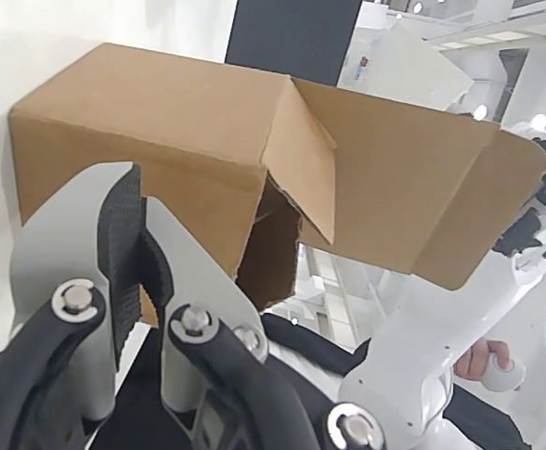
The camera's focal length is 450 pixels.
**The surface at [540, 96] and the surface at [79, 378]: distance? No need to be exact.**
7.51 metres.

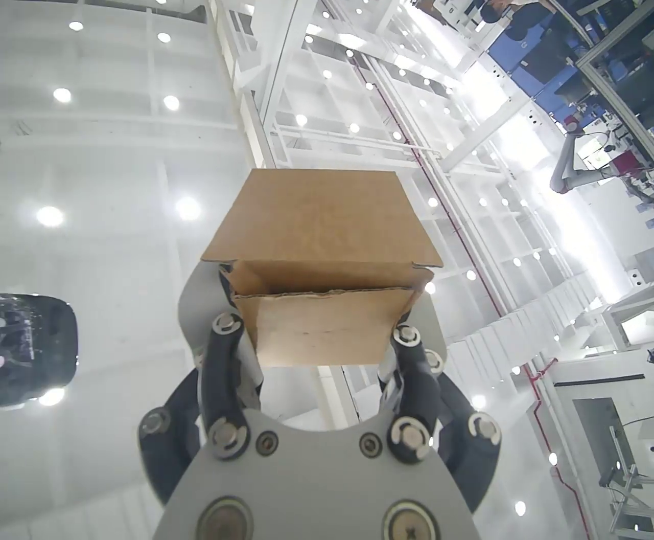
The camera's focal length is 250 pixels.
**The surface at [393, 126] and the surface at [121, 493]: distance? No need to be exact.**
10.18 metres.

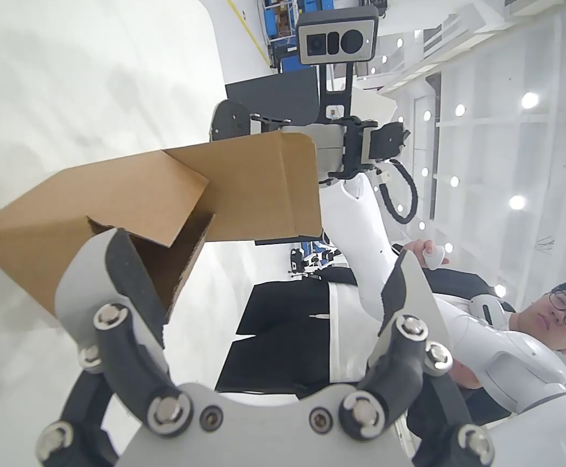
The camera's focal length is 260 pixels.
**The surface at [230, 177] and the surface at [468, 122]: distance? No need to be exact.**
6.86 metres.

